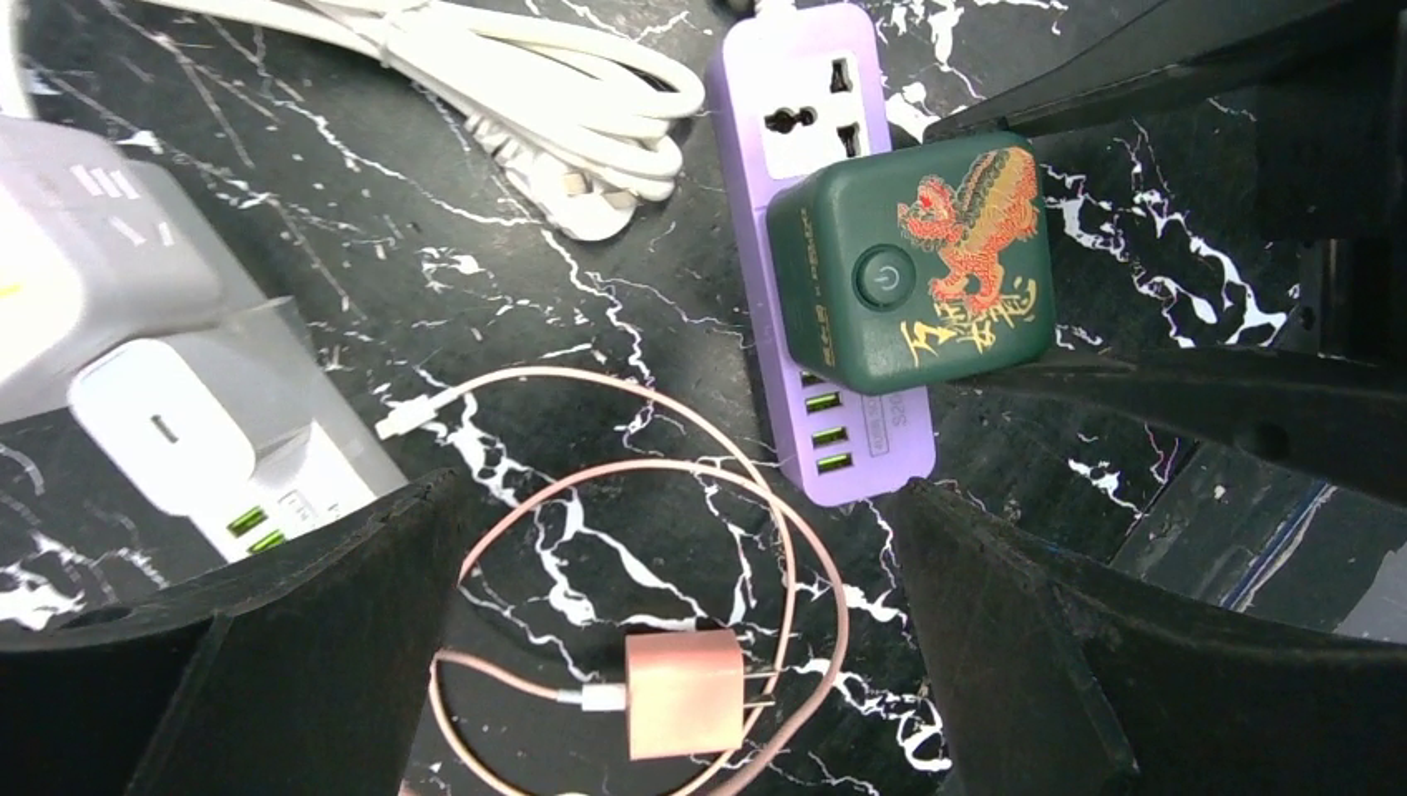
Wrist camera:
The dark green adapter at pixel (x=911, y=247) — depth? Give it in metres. approx. 0.17 m
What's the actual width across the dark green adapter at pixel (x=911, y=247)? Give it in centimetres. approx. 7 cm
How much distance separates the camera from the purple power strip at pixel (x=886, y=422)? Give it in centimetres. approx. 24 cm
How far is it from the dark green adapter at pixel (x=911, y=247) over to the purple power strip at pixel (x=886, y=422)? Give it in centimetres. approx. 9 cm
